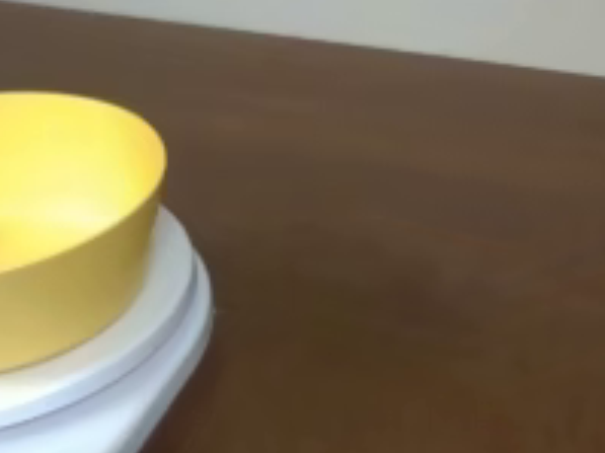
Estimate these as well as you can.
From the camera, how far is pixel 65,317? Give it in cm.
Answer: 31.9 cm
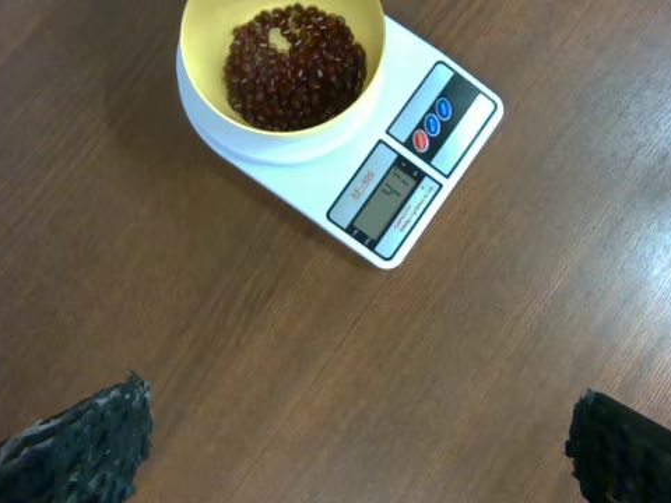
From the camera, how far is pixel 108,88? Give it in cm.
Answer: 36.0 cm
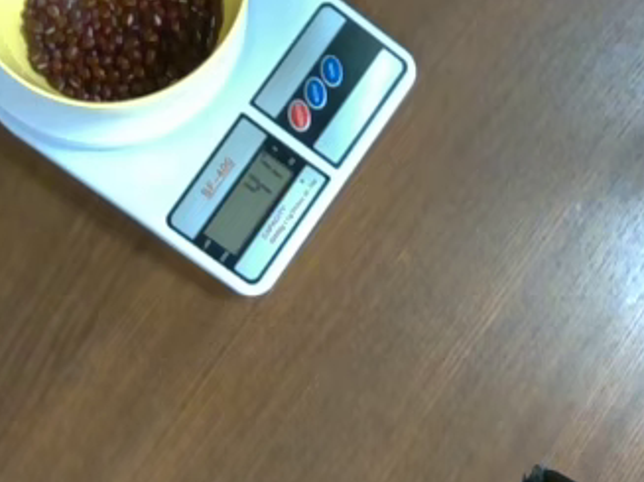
From the camera, how far is pixel 593,404? Give it in cm.
Answer: 35.1 cm
